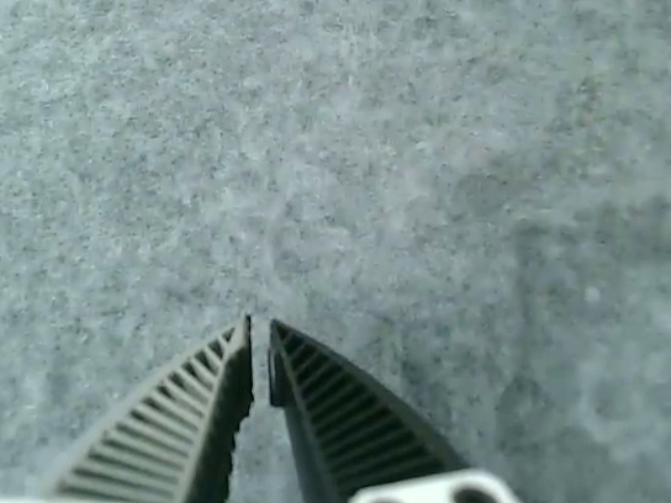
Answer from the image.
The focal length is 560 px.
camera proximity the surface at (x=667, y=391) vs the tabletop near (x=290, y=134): The surface at (x=667, y=391)
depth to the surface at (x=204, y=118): 8 inches
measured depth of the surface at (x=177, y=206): 7 inches
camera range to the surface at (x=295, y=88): 8 inches
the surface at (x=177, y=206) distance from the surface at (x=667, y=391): 6 inches
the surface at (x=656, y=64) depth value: 7 inches
